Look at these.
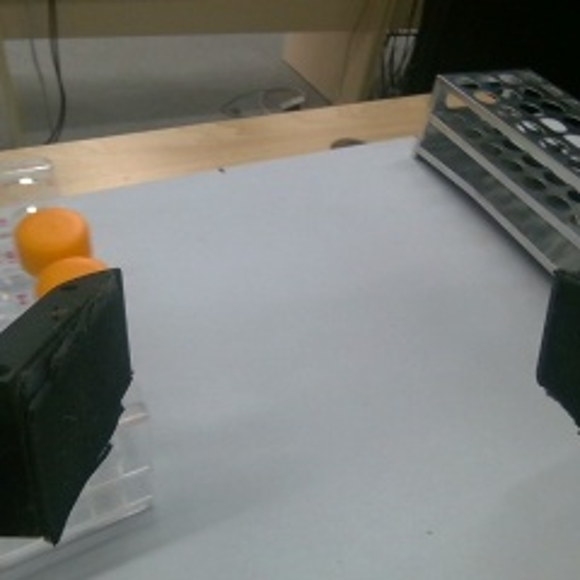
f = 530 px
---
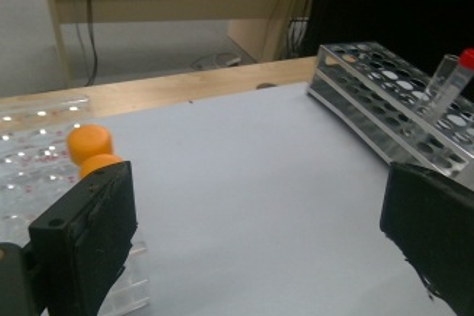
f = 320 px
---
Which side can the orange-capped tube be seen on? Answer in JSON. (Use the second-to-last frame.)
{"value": "left"}
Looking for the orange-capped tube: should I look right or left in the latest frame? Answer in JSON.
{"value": "left"}
